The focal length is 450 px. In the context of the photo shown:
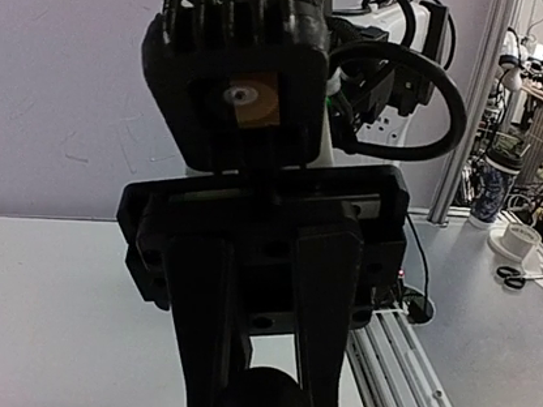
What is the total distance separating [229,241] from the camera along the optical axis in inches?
5.55

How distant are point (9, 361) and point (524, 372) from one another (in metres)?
0.743

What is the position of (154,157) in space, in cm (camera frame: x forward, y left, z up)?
(79.2, 21.3, 8.6)

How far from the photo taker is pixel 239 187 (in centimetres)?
15.6

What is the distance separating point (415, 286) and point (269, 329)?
61.7cm

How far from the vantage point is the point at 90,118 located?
2.409ft

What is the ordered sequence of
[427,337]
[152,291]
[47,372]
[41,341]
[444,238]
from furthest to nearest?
[444,238]
[427,337]
[41,341]
[47,372]
[152,291]

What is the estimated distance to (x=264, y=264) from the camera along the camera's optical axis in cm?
15.3

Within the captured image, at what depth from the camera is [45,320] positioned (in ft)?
1.833

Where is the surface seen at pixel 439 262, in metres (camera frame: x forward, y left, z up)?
(0.816, -0.326, -0.112)

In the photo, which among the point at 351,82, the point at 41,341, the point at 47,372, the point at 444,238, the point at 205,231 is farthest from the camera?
the point at 444,238

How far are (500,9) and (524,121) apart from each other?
2.998 metres

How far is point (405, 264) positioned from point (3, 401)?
69.0 cm

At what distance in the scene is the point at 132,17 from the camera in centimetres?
66.2

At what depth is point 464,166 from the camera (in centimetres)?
89.0

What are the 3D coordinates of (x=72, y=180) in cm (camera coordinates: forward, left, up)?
(78.5, 37.6, 4.7)

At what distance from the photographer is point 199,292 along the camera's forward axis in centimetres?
13.2

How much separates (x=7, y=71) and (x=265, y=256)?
0.731 metres

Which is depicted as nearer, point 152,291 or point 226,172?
point 226,172

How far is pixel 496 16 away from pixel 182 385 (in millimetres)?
829

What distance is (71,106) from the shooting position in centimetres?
71.5

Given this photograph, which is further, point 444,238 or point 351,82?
point 444,238

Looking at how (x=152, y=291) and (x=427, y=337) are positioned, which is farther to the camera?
(x=427, y=337)
